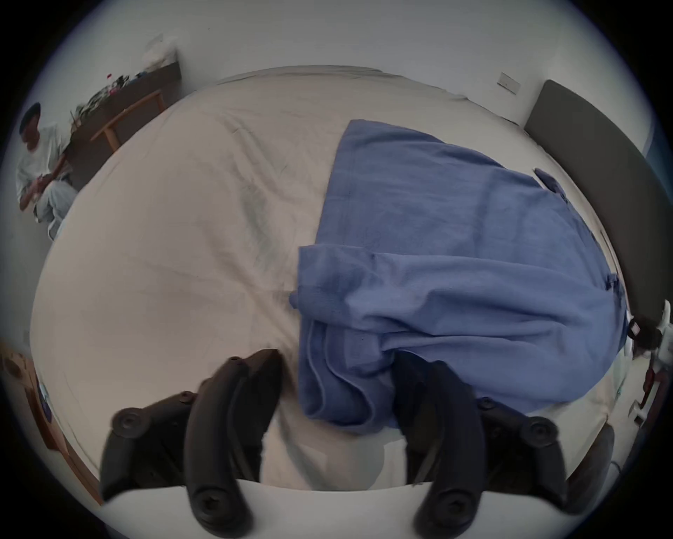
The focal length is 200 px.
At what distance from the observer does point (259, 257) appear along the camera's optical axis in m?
0.115

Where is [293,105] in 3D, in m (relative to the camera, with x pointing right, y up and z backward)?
(-0.068, 0.258, -0.239)

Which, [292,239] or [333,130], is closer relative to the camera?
[292,239]

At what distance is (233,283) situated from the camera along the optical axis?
4.27 inches

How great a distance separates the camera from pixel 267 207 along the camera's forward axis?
132 millimetres

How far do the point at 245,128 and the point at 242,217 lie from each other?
0.164 meters

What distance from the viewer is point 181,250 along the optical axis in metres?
0.111

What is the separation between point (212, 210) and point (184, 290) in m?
0.064

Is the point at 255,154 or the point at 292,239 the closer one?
the point at 292,239

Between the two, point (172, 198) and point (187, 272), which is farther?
point (172, 198)

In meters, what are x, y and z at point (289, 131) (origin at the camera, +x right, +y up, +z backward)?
(-0.055, 0.157, -0.188)

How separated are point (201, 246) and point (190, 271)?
19 mm

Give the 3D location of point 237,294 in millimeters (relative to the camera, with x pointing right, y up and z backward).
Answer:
(-58, -14, -106)

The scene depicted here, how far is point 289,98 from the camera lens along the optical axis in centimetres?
26.2

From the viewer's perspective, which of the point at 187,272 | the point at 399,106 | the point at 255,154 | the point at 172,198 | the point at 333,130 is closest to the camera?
the point at 187,272

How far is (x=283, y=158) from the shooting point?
0.161m

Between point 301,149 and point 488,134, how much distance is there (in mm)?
485

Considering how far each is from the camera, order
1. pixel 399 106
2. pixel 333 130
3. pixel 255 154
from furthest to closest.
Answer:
1. pixel 399 106
2. pixel 333 130
3. pixel 255 154

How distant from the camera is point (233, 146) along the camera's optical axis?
0.171 metres

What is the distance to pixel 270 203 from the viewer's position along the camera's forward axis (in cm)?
13.4

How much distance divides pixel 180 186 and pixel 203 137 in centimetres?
11.0

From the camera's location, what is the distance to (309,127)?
19.5cm
